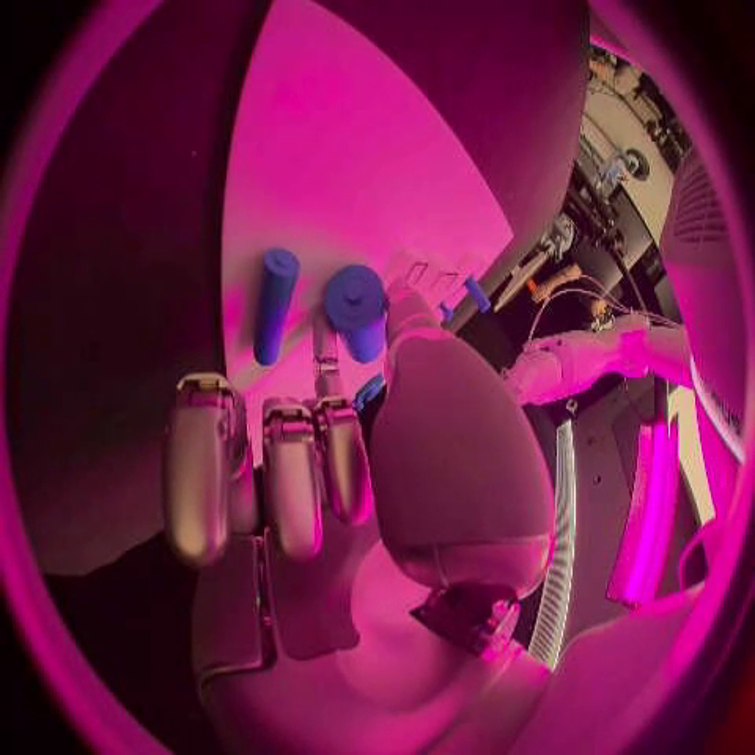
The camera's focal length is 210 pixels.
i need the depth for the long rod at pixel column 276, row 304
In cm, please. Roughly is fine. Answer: 8cm
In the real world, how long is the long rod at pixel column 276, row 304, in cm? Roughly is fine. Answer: 5cm
